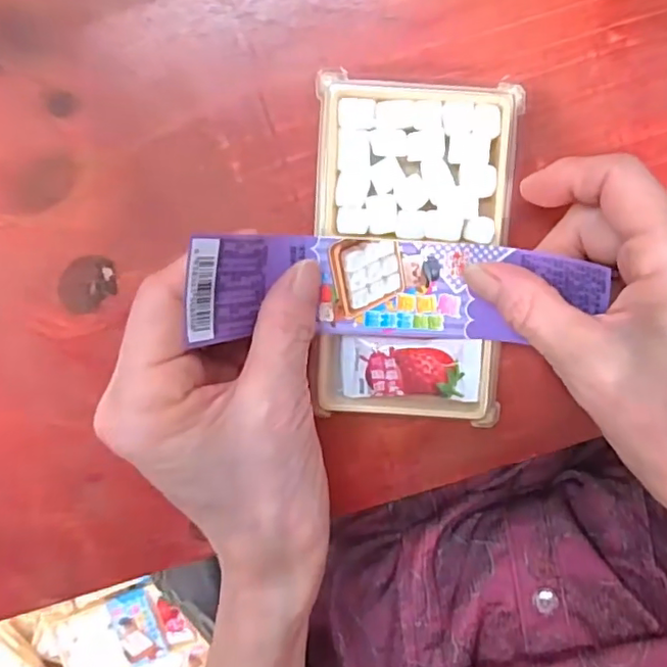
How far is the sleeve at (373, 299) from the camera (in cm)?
21.5
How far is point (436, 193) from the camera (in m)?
0.227
